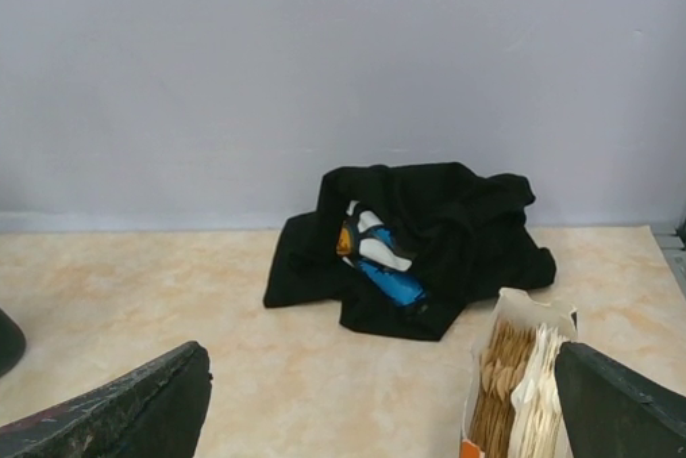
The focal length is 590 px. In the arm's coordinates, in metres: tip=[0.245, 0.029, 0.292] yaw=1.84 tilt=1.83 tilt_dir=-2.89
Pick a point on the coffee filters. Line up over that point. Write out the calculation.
Coffee filters: pixel (517, 384)
Going straight down, the gripper lands: below the image
Gap right in the image ≈ 0.070 m
Gap up in the image ≈ 0.149 m
Image right, in the arm's axes = (cos(yaw), sin(yaw)) = (cos(1.84), sin(1.84)) = (-0.266, 0.964)
Image up, in the arm's axes = (-sin(yaw), cos(yaw)) = (-0.964, -0.266)
Move = gap right × image right + gap up × image up = 0.070 × (-0.266, 0.964) + 0.149 × (-0.964, -0.266) = (-0.162, 0.028) m
New position = tip + move = (0.245, 0.029) + (-0.162, 0.028) = (0.083, 0.057) m
Distance to move = √((-0.162)² + 0.028²) = 0.164 m
Lined up before moving (within 0.02 m)? 0.164 ≥ 0.02, so no
